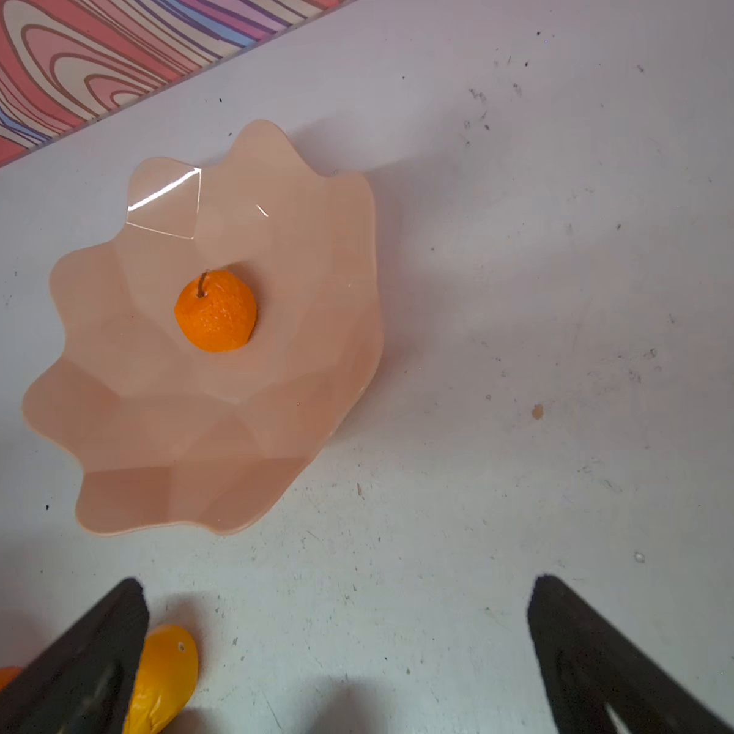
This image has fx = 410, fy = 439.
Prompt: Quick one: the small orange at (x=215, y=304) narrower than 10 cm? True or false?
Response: true

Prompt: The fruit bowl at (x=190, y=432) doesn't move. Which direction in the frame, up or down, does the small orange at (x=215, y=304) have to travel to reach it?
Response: down

